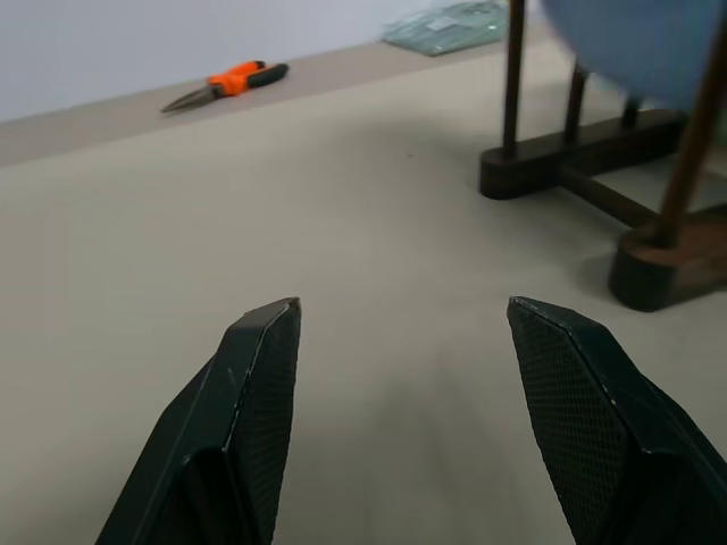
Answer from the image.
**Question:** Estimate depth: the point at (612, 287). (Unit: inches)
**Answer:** about 6.2 inches

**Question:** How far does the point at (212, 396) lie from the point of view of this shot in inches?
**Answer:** about 2.6 inches

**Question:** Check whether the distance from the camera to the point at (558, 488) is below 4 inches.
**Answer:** yes

